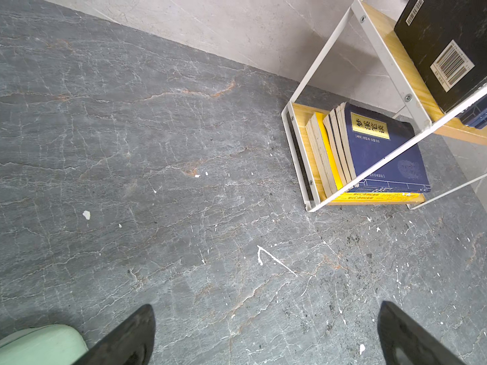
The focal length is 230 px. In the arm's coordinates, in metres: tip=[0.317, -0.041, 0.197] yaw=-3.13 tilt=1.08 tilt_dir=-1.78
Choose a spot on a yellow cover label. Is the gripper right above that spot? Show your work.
Yellow cover label: at (367, 126)
Going straight down, the gripper lands at: (199, 336)
Offset right in the image ≈ 0.213 m
Offset up in the image ≈ 0.277 m
Image right, in the arm's axes = (cos(yaw), sin(yaw)) = (cos(-3.13), sin(-3.13)) = (-1.000, -0.012)
Image up, in the arm's axes = (-sin(yaw), cos(yaw)) = (0.012, -1.000)
Move = offset right × image right + offset up × image up = 0.213 × (-1.000, -0.012) + 0.277 × (0.012, -1.000) = (-0.210, -0.280) m
Target = tip + move = (0.317, -0.041) + (-0.210, -0.280) = (0.107, -0.321) m
Distance to move = √((-0.210)² + (-0.280)²) = 0.350 m
Lined up (within 0.02 m)? 0.350 ≥ 0.02, so no
